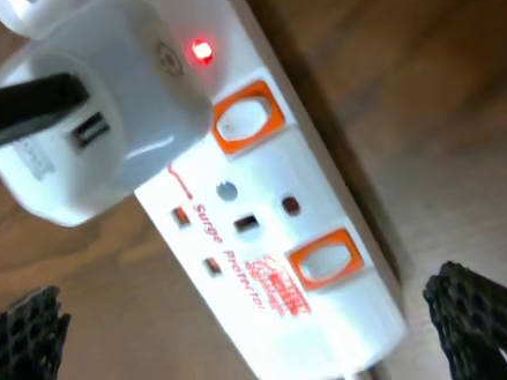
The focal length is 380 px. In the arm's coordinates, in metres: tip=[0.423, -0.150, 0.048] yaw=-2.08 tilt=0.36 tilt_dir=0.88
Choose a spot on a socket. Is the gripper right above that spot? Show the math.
Socket: pixel (258, 195)
Where the gripper would land: (270, 233)
Error right in the picture: about -0.005 m
Error up in the picture: about 0.013 m
Picture right, in the arm's axes = (cos(yaw), sin(yaw)) = (cos(-2.08), sin(-2.08)) = (-0.487, -0.873)
Picture up, in the arm's axes = (-sin(yaw), cos(yaw)) = (0.873, -0.487)
Move = error right * picture right + error up * picture up = -0.005 * (-0.487, -0.873) + 0.013 * (0.873, -0.487) = (0.014, -0.002) m
New position = tip + move = (0.423, -0.150) + (0.014, -0.002) = (0.437, -0.152) m
Distance to move = sqrt(0.014^2 + (-0.002)^2) = 0.014 m
Lined up (within 0.02 m)? 0.014 < 0.02, so yes
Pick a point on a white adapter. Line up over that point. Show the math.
White adapter: pixel (90, 126)
Where the gripper would land: (270, 233)
Error right in the picture: about -0.038 m
Error up in the picture: about 0.043 m
Picture right, in the arm's axes = (cos(yaw), sin(yaw)) = (cos(-2.08), sin(-2.08)) = (-0.487, -0.873)
Picture up, in the arm's axes = (-sin(yaw), cos(yaw)) = (0.873, -0.487)
Move = error right * picture right + error up * picture up = -0.038 * (-0.487, -0.873) + 0.043 * (0.873, -0.487) = (0.056, 0.012) m
New position = tip + move = (0.423, -0.150) + (0.056, 0.012) = (0.479, -0.138) m
Distance to move = sqrt(0.056^2 + 0.012^2) = 0.057 m
Lined up before the move (within 0.02 m)? 0.057 >= 0.02, so no
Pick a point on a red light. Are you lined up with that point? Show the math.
Red light: pixel (201, 50)
Where the gripper would land: (270, 233)
Error right in the picture: about -0.023 m
Error up in the picture: about 0.059 m
Picture right, in the arm's axes = (cos(yaw), sin(yaw)) = (cos(-2.08), sin(-2.08)) = (-0.487, -0.873)
Picture up, in the arm's axes = (-sin(yaw), cos(yaw)) = (0.873, -0.487)
Move = error right * picture right + error up * picture up = -0.023 * (-0.487, -0.873) + 0.059 * (0.873, -0.487) = (0.063, -0.009) m
New position = tip + move = (0.423, -0.150) + (0.063, -0.009) = (0.486, -0.159) m
Distance to move = sqrt(0.063^2 + (-0.009)^2) = 0.064 m
Lined up (within 0.02 m)? 0.064 >= 0.02, so no
